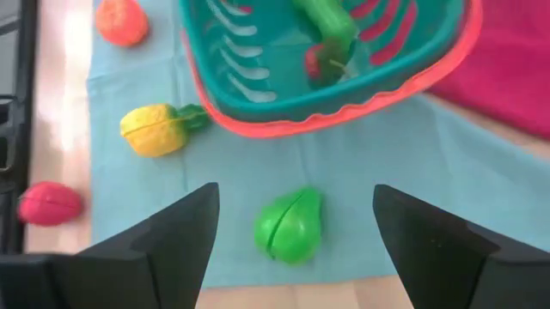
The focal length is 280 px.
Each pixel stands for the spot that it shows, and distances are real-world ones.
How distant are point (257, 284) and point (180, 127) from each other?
0.499 feet

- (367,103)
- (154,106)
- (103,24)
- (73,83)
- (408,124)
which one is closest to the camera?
(367,103)

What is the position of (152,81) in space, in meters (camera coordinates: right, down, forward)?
(-0.133, -0.078, 0.303)

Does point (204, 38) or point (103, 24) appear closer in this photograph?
point (204, 38)

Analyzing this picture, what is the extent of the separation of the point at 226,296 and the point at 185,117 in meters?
0.161

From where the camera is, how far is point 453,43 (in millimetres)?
150

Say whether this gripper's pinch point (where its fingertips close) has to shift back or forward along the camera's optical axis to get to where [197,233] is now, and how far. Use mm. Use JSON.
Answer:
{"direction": "back", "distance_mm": 28}

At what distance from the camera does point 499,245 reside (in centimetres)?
6.4

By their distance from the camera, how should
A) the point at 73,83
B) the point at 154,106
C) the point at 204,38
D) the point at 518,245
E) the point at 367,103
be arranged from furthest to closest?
the point at 73,83, the point at 154,106, the point at 204,38, the point at 367,103, the point at 518,245

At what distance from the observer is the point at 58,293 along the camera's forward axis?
0.035 meters

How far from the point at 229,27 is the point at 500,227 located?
27.9 cm

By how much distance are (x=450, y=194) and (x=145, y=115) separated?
260 millimetres

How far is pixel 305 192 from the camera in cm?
22.2

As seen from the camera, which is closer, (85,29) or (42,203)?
(42,203)

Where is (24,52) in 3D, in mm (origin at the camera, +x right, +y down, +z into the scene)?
(-327, -131, 364)

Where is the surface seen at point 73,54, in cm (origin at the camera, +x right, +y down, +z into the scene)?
(-25.1, -12.3, 34.6)

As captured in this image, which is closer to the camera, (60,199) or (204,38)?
(204,38)

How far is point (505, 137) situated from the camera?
209 mm

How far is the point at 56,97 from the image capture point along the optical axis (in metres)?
0.338

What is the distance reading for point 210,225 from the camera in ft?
0.307

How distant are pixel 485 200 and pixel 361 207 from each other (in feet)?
0.290

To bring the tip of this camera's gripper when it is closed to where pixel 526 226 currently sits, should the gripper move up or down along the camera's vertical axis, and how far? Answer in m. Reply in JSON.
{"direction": "down", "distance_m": 0.032}

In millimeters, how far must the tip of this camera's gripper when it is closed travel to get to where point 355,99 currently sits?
78

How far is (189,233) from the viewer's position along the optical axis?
0.075 m

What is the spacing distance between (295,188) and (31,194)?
0.811 feet

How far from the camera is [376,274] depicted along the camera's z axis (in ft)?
0.691

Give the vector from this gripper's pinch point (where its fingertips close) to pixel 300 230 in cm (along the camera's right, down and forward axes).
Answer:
(0.8, 3.5, 8.5)
